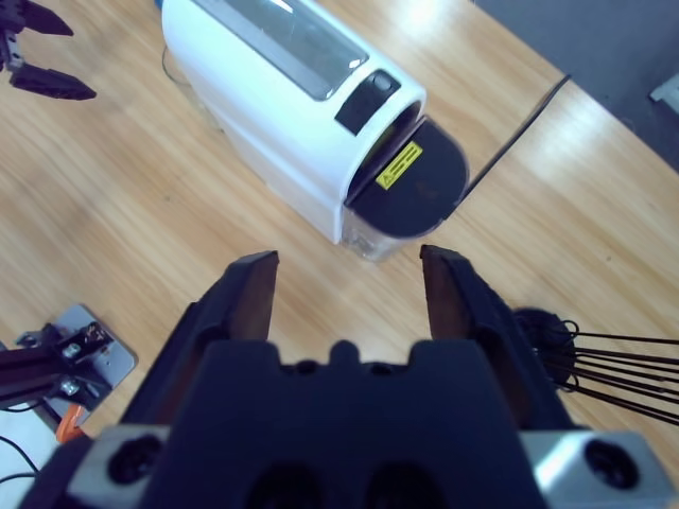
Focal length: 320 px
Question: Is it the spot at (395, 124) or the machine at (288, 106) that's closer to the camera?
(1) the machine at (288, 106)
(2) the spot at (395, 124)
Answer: (1)

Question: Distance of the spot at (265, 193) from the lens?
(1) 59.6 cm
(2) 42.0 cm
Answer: (2)

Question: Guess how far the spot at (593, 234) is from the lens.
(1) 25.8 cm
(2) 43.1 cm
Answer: (2)

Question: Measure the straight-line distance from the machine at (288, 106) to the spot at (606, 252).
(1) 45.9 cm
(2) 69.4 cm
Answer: (1)

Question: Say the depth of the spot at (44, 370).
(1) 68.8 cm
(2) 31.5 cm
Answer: (2)

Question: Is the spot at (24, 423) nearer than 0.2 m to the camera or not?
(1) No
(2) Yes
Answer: (1)

